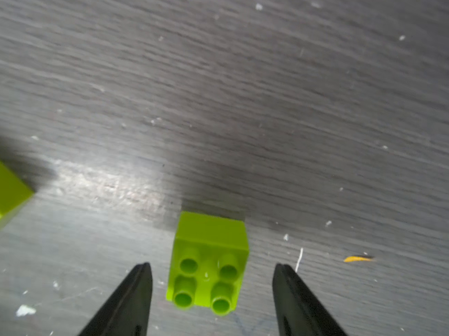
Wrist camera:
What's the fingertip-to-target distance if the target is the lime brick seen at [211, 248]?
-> 1.2 centimeters
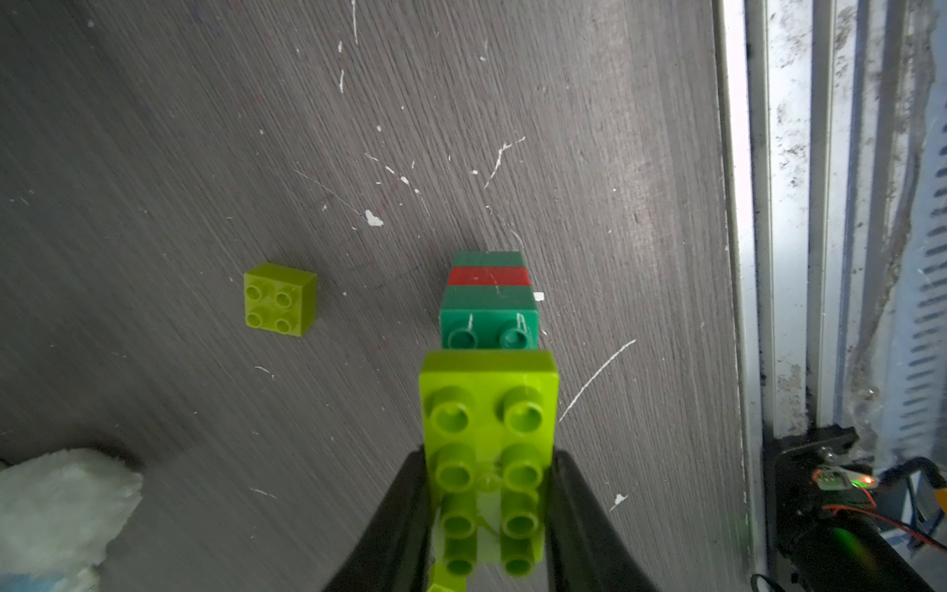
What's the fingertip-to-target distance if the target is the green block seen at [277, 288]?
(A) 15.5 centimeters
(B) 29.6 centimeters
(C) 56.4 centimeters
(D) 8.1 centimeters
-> A
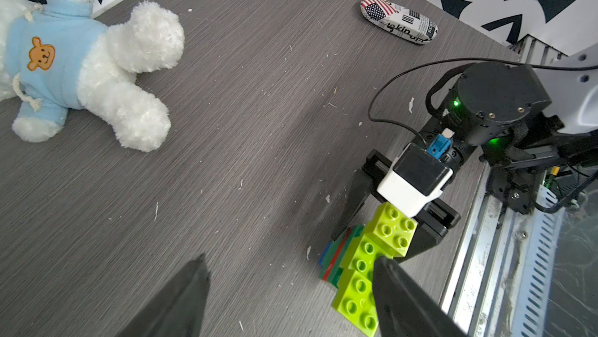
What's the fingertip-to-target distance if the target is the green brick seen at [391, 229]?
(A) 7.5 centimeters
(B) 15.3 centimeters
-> B
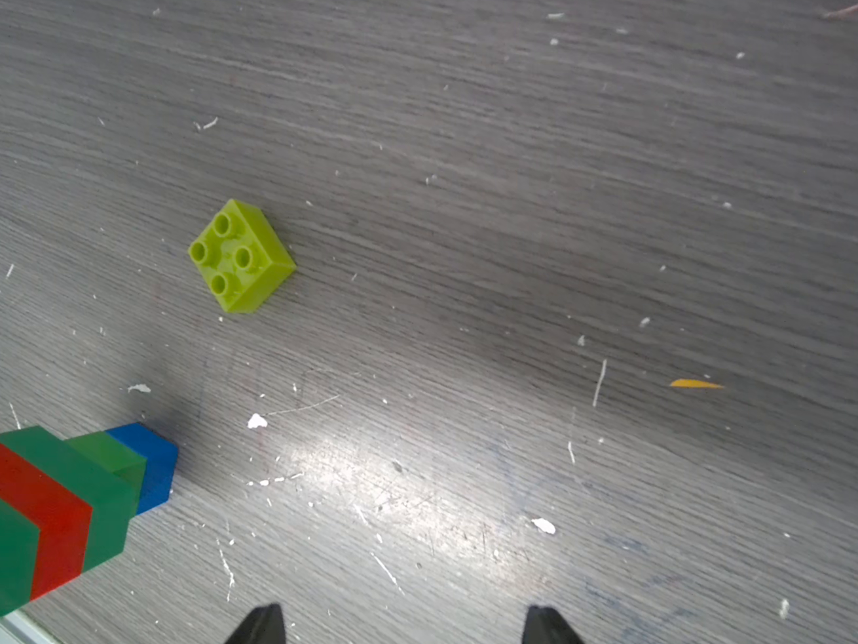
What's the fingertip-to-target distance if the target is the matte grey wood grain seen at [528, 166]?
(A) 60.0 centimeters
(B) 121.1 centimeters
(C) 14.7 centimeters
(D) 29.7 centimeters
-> C
